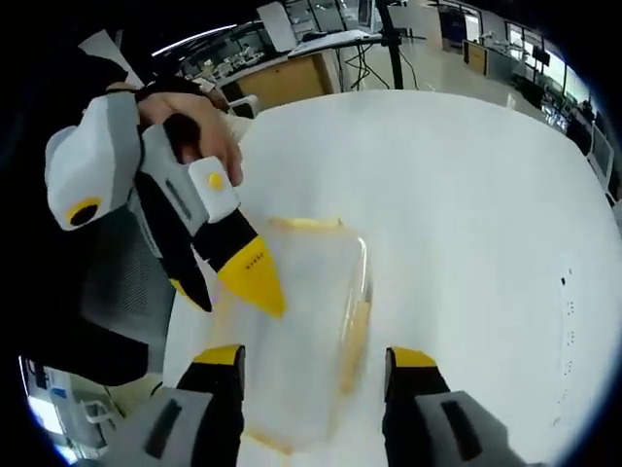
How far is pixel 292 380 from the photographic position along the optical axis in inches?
7.05

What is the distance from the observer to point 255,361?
0.20 m

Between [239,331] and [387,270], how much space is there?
18.1 centimetres

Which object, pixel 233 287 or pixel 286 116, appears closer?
pixel 233 287

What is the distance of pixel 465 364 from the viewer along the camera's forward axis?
136mm

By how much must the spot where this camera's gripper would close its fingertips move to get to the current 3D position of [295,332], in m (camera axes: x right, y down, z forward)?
(-0.028, 0.031, 0.074)

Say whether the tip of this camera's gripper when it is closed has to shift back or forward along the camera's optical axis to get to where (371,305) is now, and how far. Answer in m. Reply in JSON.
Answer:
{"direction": "forward", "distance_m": 0.065}

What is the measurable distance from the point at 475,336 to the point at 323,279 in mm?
180

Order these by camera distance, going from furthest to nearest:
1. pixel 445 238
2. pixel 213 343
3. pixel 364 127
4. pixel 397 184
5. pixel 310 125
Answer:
pixel 310 125, pixel 364 127, pixel 397 184, pixel 213 343, pixel 445 238

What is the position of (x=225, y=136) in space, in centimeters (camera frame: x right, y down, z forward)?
(-5.3, -7.0, 10.5)

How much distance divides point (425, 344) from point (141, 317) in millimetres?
385

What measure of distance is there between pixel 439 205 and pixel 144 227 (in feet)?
1.01

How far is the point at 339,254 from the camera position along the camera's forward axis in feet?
0.74

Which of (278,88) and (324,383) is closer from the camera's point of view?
(324,383)

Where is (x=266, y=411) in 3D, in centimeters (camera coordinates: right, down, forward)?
(-4.9, 17.6, 16.8)

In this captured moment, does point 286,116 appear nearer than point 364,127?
No

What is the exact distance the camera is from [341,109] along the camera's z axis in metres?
0.37

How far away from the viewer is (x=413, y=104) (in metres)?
0.33

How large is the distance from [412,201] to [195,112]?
0.24m

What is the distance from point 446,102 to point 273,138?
16.60 inches

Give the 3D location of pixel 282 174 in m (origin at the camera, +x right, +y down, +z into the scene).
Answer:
(-0.048, -0.121, 0.315)

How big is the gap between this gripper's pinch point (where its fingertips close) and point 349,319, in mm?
72

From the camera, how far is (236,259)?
0.10 metres

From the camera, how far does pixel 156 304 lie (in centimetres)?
25.7

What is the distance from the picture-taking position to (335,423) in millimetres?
147

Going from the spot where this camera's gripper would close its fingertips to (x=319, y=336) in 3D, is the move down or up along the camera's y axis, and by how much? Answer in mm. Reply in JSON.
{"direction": "down", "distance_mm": 32}

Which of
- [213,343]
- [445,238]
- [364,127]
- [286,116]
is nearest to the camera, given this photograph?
[445,238]
